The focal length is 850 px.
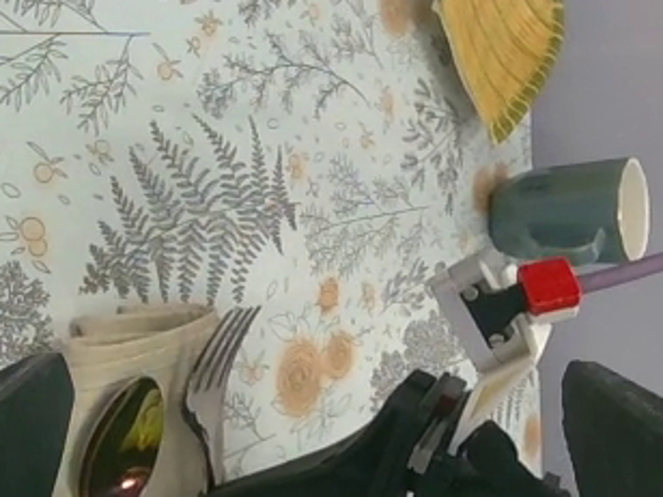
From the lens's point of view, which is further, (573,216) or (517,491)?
(573,216)

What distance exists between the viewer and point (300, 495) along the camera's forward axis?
0.340m

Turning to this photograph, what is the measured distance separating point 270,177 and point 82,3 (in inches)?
5.63

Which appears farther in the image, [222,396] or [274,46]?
[274,46]

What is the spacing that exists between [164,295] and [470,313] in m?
0.159

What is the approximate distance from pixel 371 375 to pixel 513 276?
0.841ft

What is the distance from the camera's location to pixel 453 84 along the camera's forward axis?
655mm

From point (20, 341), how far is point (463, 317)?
0.571 feet

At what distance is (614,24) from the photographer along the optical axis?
78.8 cm

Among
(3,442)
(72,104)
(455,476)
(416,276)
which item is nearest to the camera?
(3,442)

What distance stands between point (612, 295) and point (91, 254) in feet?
1.860

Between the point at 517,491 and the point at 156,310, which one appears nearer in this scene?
the point at 517,491

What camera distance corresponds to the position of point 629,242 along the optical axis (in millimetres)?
650

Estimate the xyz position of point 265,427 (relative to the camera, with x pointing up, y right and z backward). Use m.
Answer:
(-0.098, -0.036, -0.458)

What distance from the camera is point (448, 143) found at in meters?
0.649

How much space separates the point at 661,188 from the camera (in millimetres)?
766

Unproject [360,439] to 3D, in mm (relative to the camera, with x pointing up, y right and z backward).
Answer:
(-74, 11, -322)

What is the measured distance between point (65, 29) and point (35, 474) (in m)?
0.267

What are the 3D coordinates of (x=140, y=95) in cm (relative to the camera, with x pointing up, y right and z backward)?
(7.0, -8.8, -39.1)

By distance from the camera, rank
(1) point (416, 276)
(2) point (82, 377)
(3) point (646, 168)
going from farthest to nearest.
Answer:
1. (3) point (646, 168)
2. (1) point (416, 276)
3. (2) point (82, 377)

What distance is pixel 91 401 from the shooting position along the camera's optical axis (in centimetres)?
33.1

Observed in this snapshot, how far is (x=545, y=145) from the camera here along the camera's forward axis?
824 millimetres

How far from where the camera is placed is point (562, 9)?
76.2cm
